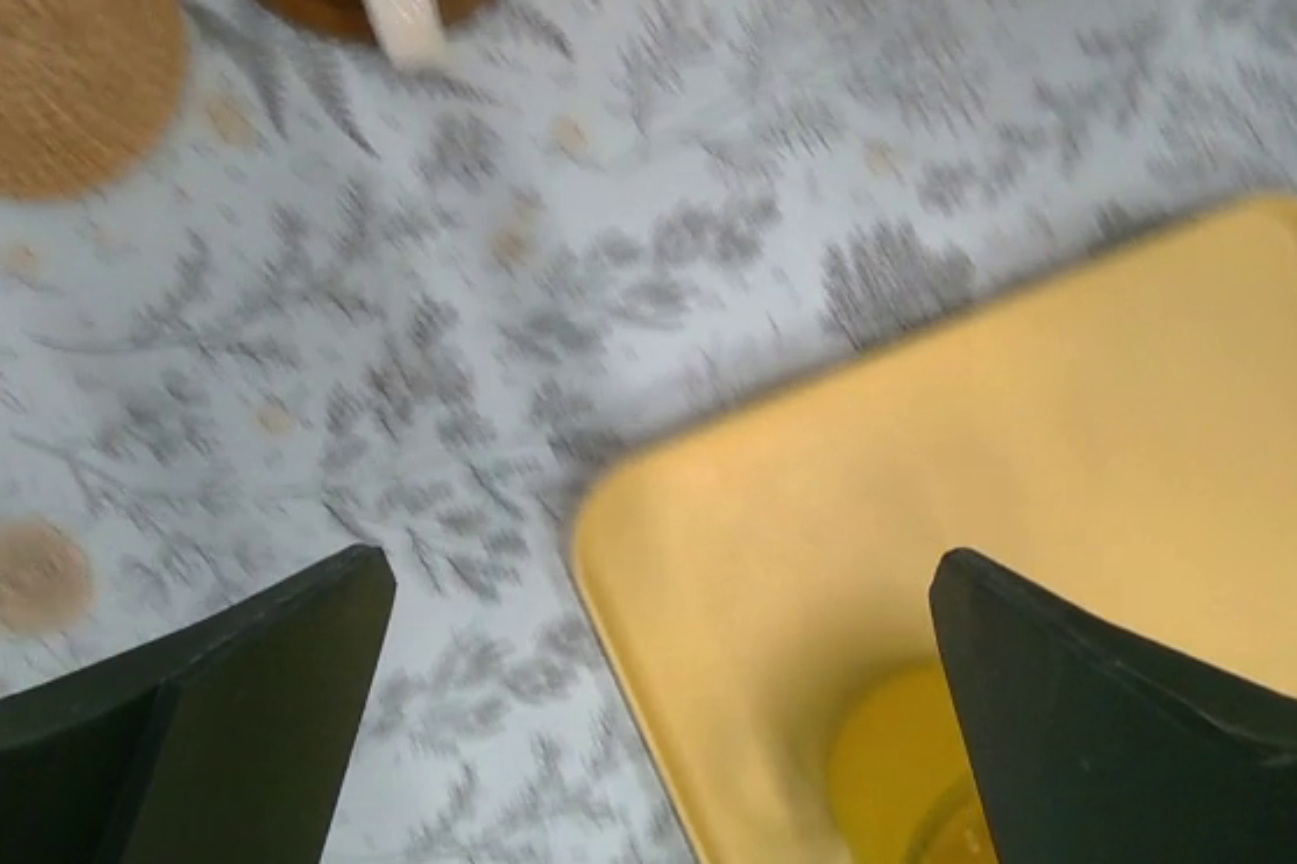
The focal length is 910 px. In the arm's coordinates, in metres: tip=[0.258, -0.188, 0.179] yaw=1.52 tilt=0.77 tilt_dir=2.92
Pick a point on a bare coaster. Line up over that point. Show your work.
Bare coaster: at (36, 26)
Where the gripper would land: (586, 440)
Offset right in the image ≈ -0.164 m
Offset up in the image ≈ 0.127 m
Image right, in the arm's axes = (cos(yaw), sin(yaw)) = (cos(1.52), sin(1.52)) = (0.051, 0.999)
Image up, in the arm's axes = (-sin(yaw), cos(yaw)) = (-0.999, 0.051)
Move = offset right × image right + offset up × image up = -0.164 × (0.051, 0.999) + 0.127 × (-0.999, 0.051) = (-0.135, -0.157) m
New position = tip + move = (0.258, -0.188) + (-0.135, -0.157) = (0.123, -0.345) m
Length of the move = √((-0.135)² + (-0.157)²) = 0.207 m
Lined up before the move (within 0.02 m)? 0.207 ≥ 0.02, so no
